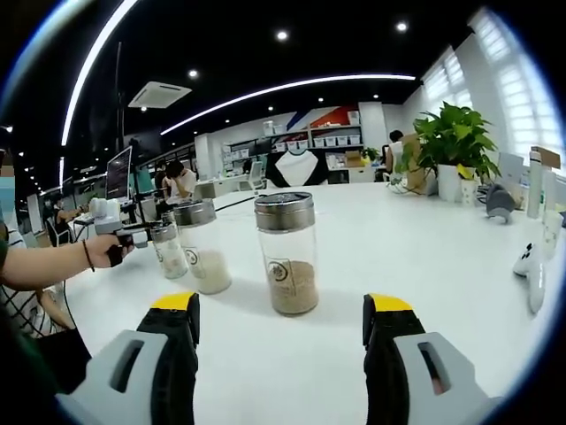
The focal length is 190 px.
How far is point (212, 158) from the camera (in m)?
5.596
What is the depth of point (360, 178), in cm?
255.8
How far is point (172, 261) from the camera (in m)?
0.257
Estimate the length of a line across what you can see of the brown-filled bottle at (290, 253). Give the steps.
Physical size ≈ 4.8 cm
Endpoints: (262, 256), (314, 251)
Size in the image = √((314 - 262)² + (256 - 251)²) = 52 px
